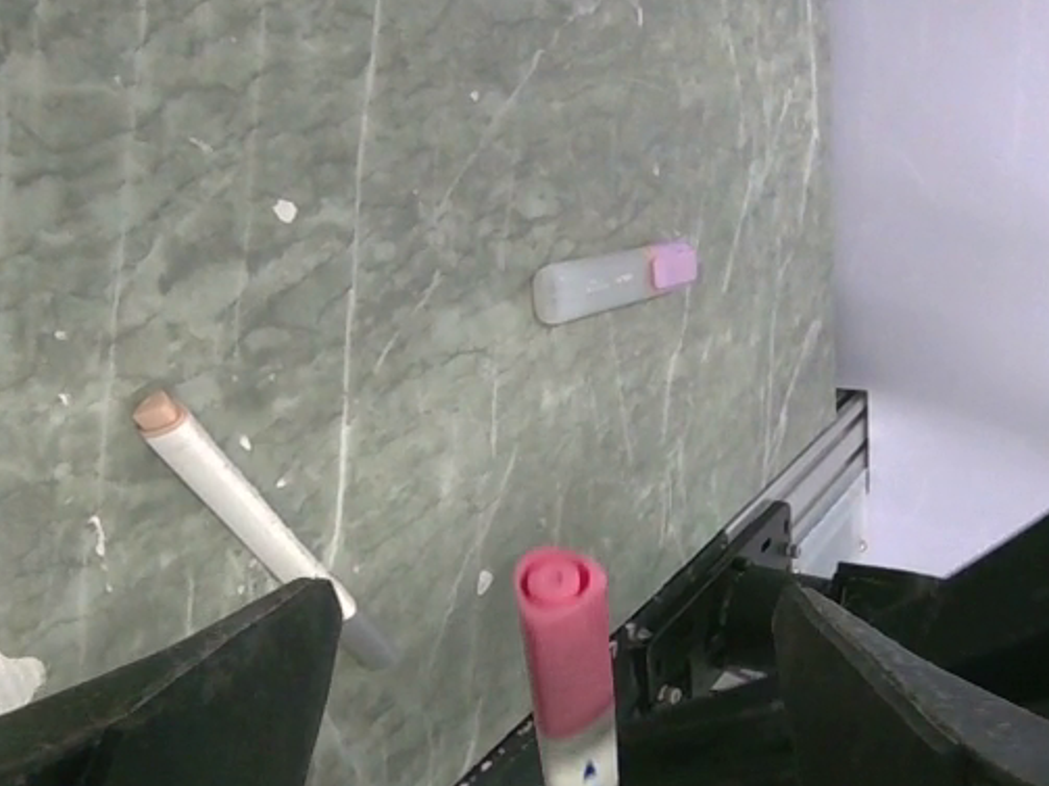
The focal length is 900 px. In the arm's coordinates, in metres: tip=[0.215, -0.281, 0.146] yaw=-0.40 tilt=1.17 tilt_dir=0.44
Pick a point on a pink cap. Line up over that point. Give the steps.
Pink cap: at (564, 634)
Going straight down, the gripper lands at: (89, 517)
Error right in the picture ≈ -0.021 m (measured in the arm's xy plane; from this camera angle, the point appears right of the landing spot)
Error up in the picture ≈ 0.002 m
Picture right, in the arm's axes = (cos(yaw), sin(yaw)) = (cos(-0.40), sin(-0.40)) = (0.921, -0.389)
Picture up, in the arm's axes = (-sin(yaw), cos(yaw)) = (0.389, 0.921)
Move = error right * picture right + error up * picture up = -0.021 * (0.921, -0.389) + 0.002 * (0.389, 0.921) = (-0.019, 0.010) m
Goal = tip + move = (0.215, -0.281) + (-0.019, 0.010) = (0.196, -0.271) m
Distance to move = sqrt((-0.019)^2 + 0.010^2) = 0.021 m
Already lined up (within 0.02 m)? 0.021 >= 0.02, so no
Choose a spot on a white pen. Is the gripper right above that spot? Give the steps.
White pen: at (230, 499)
Going straight down, the gripper lands at: (89, 517)
Error right in the picture ≈ 0.034 m
Error up in the picture ≈ 0.001 m
Picture right, in the arm's axes = (cos(yaw), sin(yaw)) = (cos(-0.40), sin(-0.40)) = (0.921, -0.389)
Picture up, in the arm's axes = (-sin(yaw), cos(yaw)) = (0.389, 0.921)
Move = error right * picture right + error up * picture up = 0.034 * (0.921, -0.389) + 0.001 * (0.389, 0.921) = (0.032, -0.012) m
Goal = tip + move = (0.215, -0.281) + (0.032, -0.012) = (0.247, -0.293) m
Distance to move = sqrt(0.032^2 + (-0.012)^2) = 0.034 m
Lined up (within 0.02 m)? 0.034 >= 0.02, so no
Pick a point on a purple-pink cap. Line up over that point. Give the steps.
Purple-pink cap: at (672, 265)
Going straight down, the gripper lands at: (89, 517)
Error right in the picture ≈ 0.260 m
Error up in the picture ≈ 0.086 m
Picture right, in the arm's axes = (cos(yaw), sin(yaw)) = (cos(-0.40), sin(-0.40)) = (0.921, -0.389)
Picture up, in the arm's axes = (-sin(yaw), cos(yaw)) = (0.389, 0.921)
Move = error right * picture right + error up * picture up = 0.260 * (0.921, -0.389) + 0.086 * (0.389, 0.921) = (0.273, -0.022) m
Goal = tip + move = (0.215, -0.281) + (0.273, -0.022) = (0.488, -0.303) m
Distance to move = sqrt(0.273^2 + (-0.022)^2) = 0.274 m
Already lined up (within 0.02 m)? 0.274 >= 0.02, so no
